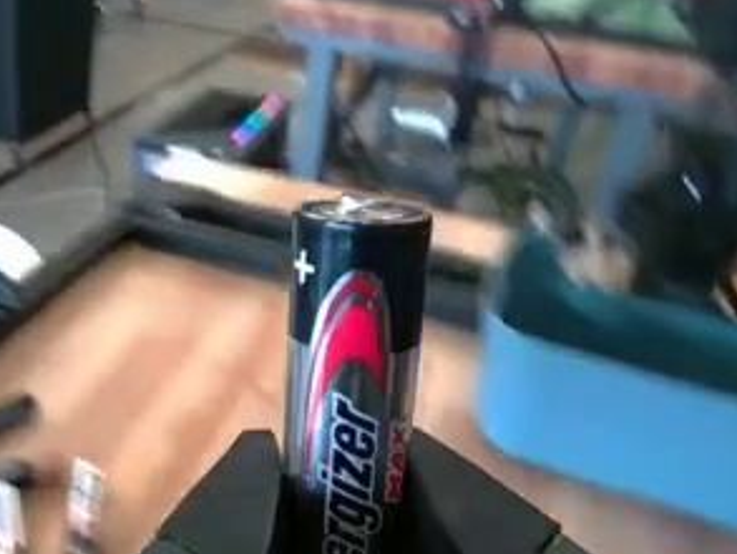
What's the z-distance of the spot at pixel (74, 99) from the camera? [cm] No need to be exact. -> 328 centimeters from the camera.
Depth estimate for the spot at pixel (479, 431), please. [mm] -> About 452 millimeters.
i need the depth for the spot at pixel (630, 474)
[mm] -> That's 412 millimeters.
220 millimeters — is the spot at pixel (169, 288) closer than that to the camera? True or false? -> false
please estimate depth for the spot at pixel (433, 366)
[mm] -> Somewhere near 503 millimeters.
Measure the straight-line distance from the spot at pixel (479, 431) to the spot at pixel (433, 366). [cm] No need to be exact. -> It's about 6 centimeters.
